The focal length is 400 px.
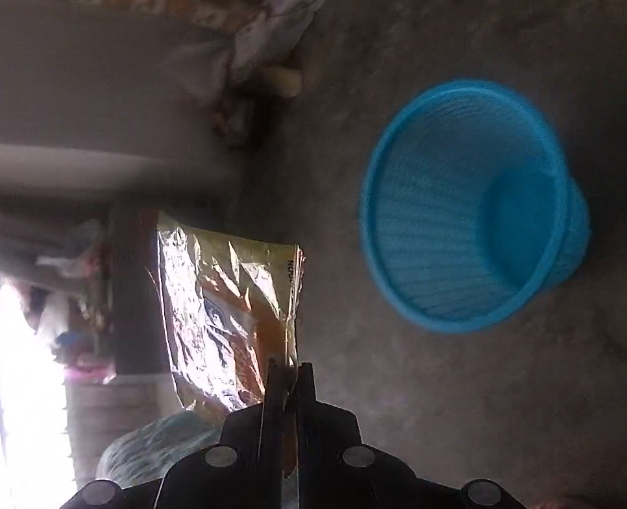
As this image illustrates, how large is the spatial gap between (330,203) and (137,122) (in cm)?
75.0

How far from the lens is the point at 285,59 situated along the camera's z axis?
110.2 cm

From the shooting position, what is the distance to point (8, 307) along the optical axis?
1921mm

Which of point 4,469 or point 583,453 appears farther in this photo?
point 4,469

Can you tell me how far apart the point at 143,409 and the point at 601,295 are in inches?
98.88

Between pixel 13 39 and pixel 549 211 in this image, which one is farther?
pixel 13 39

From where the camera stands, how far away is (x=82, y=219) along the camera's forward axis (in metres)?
1.346

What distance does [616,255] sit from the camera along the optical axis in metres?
0.408

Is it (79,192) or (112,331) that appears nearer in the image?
(112,331)

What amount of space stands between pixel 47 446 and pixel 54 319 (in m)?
1.096

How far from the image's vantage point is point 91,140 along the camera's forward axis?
1095 millimetres

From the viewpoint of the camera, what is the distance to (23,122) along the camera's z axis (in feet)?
3.187

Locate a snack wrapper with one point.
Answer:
(229, 303)

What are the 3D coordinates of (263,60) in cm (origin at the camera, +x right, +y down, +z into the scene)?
(-14.0, -57.5, 107.5)

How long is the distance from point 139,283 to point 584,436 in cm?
119.0

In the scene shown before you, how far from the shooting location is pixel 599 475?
375 mm

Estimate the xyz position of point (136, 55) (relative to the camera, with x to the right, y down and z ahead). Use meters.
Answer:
(-0.641, -0.752, 1.243)

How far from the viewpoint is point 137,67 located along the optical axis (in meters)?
1.233

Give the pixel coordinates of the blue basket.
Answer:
[472,206]
